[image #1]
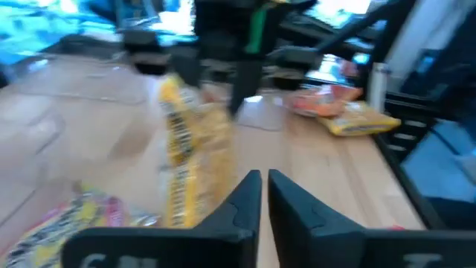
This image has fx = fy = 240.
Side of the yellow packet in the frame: right.
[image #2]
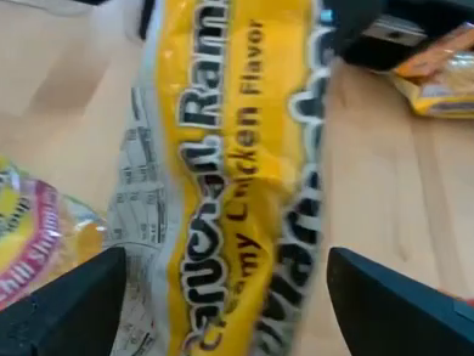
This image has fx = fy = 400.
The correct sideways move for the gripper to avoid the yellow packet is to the left.
